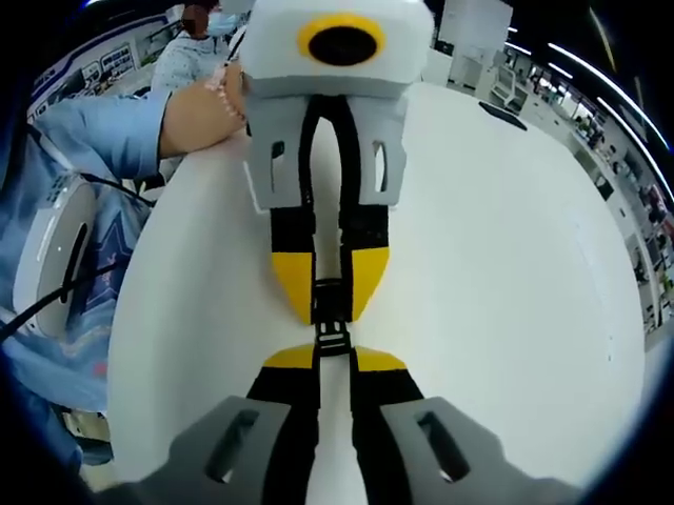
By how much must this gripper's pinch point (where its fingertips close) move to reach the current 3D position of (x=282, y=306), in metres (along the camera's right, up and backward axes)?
(-0.045, 0.020, -0.012)

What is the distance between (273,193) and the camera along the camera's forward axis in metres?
0.098

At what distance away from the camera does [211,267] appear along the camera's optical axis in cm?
15.1

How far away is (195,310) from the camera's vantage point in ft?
0.437

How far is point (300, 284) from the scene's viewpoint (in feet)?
0.372

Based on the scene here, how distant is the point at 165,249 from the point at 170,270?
0.079ft

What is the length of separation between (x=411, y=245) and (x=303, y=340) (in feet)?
0.344

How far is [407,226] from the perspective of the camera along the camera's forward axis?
0.175m

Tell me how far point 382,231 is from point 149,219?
23.0cm

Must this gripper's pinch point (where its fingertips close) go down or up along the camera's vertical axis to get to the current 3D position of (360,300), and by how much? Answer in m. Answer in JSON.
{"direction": "up", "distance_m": 0.029}

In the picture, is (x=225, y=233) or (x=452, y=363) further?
(x=225, y=233)

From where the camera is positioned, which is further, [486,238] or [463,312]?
[486,238]

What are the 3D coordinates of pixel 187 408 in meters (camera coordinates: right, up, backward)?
(-0.099, -0.106, -0.097)

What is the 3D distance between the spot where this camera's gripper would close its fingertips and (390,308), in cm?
3.3

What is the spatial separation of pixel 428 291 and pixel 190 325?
171 millimetres

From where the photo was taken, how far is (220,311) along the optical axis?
0.135m

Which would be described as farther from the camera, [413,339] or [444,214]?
[444,214]

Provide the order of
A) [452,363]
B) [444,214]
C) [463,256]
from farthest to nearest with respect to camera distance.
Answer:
[444,214]
[463,256]
[452,363]

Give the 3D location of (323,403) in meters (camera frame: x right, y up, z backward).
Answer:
(-0.007, -0.090, -0.110)

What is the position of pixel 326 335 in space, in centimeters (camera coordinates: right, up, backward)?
(-0.5, -4.9, -12.6)

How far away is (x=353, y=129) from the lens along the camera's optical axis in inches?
3.57

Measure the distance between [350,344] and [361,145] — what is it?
0.107 meters

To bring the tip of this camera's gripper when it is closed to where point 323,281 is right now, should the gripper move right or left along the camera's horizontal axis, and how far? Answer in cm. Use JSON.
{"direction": "left", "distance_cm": 1.9}

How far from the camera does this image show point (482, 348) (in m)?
0.125

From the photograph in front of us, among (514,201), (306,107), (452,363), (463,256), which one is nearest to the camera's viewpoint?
(306,107)

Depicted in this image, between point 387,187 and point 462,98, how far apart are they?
55.0 cm

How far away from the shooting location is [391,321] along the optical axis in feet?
0.450
